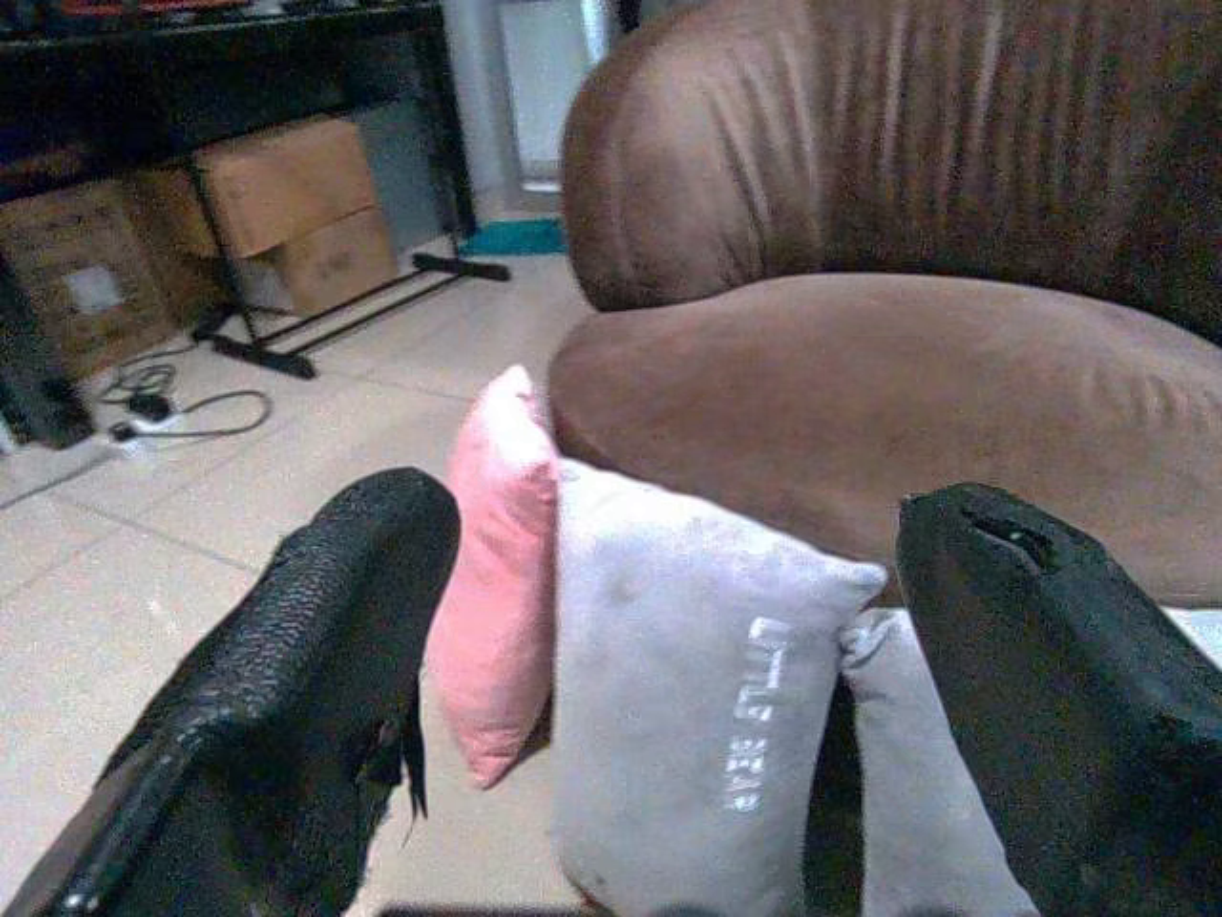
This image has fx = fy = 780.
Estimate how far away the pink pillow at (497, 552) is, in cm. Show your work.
Physical span ≈ 45.8 cm
Edge pixels: (479, 785), (512, 368)
Span in the image = √((512 − 479)² + (785 − 368)²) = 418 px
Depth = focal length × physical span ÷ span in the image = 780 × 45.8 ÷ 418 = 85.5 cm
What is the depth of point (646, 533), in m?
0.571
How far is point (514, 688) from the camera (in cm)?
79.8
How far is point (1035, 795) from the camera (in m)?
0.073
